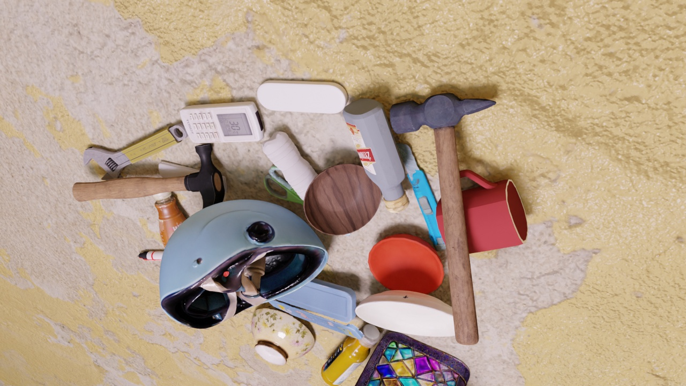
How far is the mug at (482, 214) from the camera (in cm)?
66.3
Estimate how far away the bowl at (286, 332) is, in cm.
100.6
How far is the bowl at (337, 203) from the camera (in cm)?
74.0
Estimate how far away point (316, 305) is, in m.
0.888
